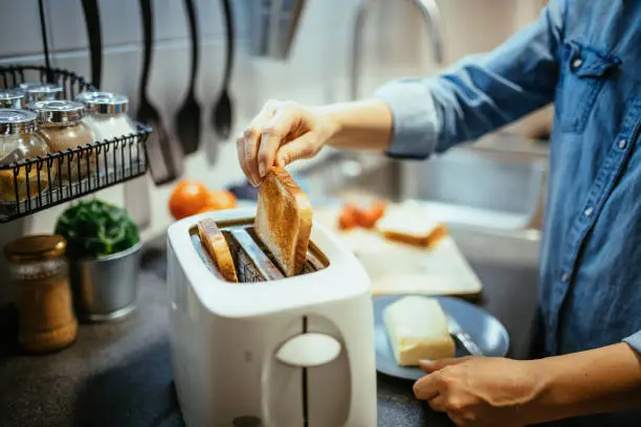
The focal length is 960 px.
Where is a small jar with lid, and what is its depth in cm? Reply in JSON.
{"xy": [66, 136], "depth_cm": 93.6}
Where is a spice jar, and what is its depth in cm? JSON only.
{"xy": [42, 292], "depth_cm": 98.6}
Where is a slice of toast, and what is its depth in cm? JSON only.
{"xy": [284, 220], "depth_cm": 87.9}
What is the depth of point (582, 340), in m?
1.04
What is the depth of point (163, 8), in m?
1.28
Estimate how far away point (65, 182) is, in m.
0.94
